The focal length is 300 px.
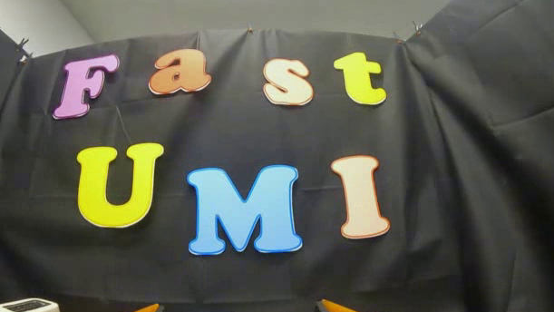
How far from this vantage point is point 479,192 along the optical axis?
0.797 m

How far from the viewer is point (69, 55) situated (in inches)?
39.61

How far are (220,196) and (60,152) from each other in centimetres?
63.6

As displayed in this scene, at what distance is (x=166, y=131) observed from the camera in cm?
92.0

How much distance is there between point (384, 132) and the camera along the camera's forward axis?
0.990 meters

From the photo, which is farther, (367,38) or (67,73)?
(367,38)

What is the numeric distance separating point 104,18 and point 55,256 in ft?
8.037

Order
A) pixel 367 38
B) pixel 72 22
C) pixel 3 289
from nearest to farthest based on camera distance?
1. pixel 3 289
2. pixel 367 38
3. pixel 72 22

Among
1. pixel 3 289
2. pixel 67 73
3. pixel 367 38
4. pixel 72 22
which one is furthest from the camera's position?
pixel 72 22

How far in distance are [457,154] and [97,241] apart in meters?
1.262

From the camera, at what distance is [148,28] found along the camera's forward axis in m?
2.286

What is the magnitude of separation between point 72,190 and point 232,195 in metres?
0.557

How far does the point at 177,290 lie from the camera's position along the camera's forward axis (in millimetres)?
729

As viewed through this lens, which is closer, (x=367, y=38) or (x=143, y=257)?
(x=143, y=257)

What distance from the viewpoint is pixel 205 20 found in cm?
226.3

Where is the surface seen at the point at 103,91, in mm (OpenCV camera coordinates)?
(-666, -311, 982)

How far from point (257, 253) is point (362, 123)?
1.989 feet

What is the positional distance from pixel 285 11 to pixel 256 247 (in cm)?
213.7

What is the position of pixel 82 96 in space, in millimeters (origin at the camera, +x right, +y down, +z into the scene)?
(-733, -286, 930)

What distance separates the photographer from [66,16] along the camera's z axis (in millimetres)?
1858

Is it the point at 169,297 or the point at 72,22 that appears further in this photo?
the point at 72,22

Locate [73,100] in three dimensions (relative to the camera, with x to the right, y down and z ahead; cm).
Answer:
(-77.1, -27.3, 91.9)

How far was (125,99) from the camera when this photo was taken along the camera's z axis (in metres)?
0.973
